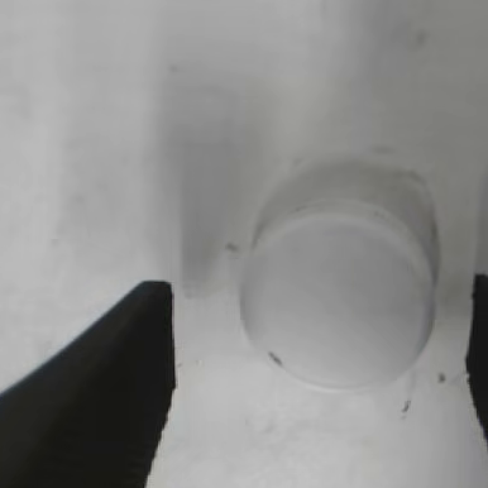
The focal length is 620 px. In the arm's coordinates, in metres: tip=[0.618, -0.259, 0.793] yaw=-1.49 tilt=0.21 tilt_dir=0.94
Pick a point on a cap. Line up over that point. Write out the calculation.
Cap: pixel (339, 296)
Going straight down, the gripper lands at: (324, 320)
Gap right in the image ≈ 0.003 m
Gap up in the image ≈ 0.005 m
Image right, in the arm's axes = (cos(yaw), sin(yaw)) = (cos(-1.49), sin(-1.49)) = (0.081, -0.997)
Image up, in the arm's axes = (-sin(yaw), cos(yaw)) = (0.997, 0.081)
Move = gap right · image right + gap up · image up = 0.003 · (0.081, -0.997) + 0.005 · (0.997, 0.081) = (0.005, -0.003) m
Target = tip + move = (0.618, -0.259) + (0.005, -0.003) = (0.623, -0.262) m
Distance to move = √(0.005² + (-0.003)²) = 0.006 m
Lined up already (within 0.02 m)? 0.006 < 0.02, so yes
